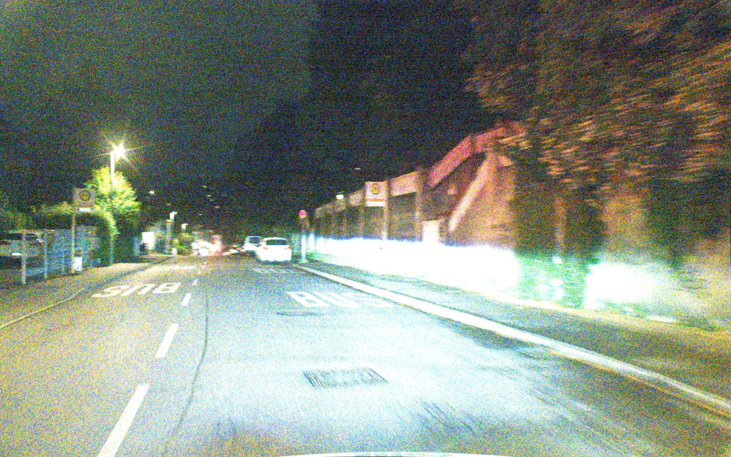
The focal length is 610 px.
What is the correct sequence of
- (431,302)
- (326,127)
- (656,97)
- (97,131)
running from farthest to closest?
(97,131) → (326,127) → (431,302) → (656,97)

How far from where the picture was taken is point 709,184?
29.5 feet

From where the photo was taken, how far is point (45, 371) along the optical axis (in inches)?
285

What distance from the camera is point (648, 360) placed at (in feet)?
23.2

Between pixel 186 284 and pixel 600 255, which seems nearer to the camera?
pixel 600 255

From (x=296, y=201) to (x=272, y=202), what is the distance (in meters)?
12.8

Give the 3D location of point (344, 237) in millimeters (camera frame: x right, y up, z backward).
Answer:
(-1399, -609, -32076)

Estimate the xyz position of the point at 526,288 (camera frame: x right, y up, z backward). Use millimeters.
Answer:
(3468, -1352, -13754)

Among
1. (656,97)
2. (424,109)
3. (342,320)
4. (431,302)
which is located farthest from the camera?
(424,109)

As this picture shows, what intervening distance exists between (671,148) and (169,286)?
14.7m

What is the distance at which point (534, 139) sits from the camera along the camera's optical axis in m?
12.9

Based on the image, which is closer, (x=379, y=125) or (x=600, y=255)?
(x=600, y=255)

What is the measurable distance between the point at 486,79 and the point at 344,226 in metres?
19.0

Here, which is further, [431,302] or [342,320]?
[431,302]

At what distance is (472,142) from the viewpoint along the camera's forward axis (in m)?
21.3

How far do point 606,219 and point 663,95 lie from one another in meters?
2.58

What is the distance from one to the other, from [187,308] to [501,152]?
750 cm

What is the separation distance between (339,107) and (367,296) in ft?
40.1

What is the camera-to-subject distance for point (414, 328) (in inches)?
402

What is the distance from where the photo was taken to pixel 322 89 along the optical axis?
3316cm

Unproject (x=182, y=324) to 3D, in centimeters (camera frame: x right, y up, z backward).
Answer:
(-328, -165, -1070)

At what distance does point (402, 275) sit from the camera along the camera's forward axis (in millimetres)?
20989

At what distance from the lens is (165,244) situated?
7766 centimetres
